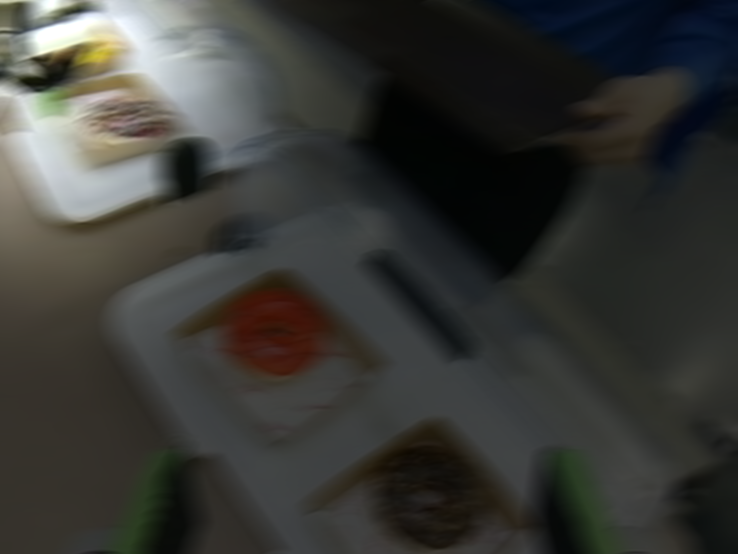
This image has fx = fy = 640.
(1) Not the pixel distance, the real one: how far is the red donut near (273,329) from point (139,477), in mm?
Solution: 177 millimeters
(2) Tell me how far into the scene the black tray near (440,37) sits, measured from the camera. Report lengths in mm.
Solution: 657 millimeters
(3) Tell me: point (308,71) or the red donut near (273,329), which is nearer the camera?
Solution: the red donut near (273,329)
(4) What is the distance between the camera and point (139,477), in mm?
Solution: 484 millimeters
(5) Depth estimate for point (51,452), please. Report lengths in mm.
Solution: 479 millimeters
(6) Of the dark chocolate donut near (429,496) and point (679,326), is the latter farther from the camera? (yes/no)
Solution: yes
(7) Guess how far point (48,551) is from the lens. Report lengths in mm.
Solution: 426 millimeters
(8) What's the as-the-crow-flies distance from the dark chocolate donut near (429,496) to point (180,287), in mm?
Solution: 299 millimeters
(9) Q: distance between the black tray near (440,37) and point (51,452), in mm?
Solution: 563 millimeters
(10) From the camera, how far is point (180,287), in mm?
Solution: 588 millimeters
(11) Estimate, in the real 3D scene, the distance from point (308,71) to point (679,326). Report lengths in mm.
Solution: 1732 millimeters
